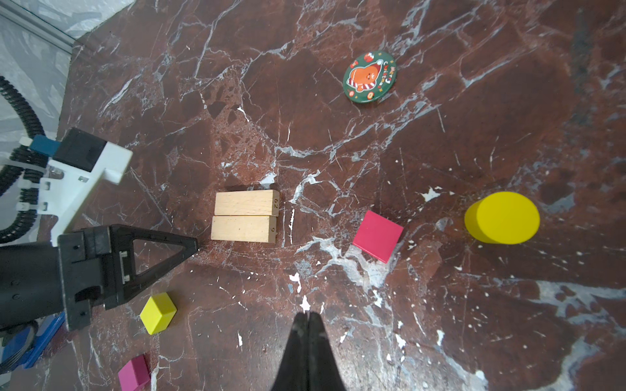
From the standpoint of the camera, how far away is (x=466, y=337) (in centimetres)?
15.7

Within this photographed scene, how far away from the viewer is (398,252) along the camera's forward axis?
0.597 ft

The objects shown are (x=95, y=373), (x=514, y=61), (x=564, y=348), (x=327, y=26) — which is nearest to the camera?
(x=564, y=348)

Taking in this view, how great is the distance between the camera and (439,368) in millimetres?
161

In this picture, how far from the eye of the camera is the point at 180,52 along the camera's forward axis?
1.131 feet

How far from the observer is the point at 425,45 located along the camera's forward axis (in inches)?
7.80

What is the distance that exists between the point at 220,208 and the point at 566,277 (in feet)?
0.934

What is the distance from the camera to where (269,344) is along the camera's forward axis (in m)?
0.215

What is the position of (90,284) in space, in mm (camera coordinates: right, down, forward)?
(-160, 61, 164)

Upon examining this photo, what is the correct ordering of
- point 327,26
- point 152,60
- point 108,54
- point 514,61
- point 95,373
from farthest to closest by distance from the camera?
point 108,54 > point 152,60 > point 95,373 > point 327,26 > point 514,61

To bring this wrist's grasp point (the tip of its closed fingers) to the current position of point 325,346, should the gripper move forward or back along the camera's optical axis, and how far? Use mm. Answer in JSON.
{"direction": "back", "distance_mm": 22}

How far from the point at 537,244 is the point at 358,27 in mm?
233

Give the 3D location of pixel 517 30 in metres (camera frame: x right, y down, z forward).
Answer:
(0.166, -0.122, 0.173)

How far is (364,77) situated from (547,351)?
0.231 m

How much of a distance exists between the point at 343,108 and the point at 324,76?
0.044 m

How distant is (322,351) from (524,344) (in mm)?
164

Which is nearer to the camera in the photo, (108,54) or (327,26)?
(327,26)

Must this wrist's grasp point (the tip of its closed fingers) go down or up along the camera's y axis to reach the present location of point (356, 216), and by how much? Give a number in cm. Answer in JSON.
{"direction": "up", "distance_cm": 3.4}

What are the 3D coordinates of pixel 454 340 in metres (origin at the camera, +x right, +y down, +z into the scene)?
(0.109, 0.097, 0.160)

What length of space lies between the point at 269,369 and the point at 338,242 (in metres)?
0.133

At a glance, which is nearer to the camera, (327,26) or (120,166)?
(120,166)

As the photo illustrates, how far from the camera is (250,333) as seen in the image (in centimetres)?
22.5

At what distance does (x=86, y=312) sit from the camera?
0.162m

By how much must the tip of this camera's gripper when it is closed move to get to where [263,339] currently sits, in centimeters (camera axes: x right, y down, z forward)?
(-4.0, 8.1, 12.5)

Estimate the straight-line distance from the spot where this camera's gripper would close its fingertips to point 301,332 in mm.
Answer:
16

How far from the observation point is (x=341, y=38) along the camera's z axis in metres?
0.233

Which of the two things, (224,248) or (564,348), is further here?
(224,248)
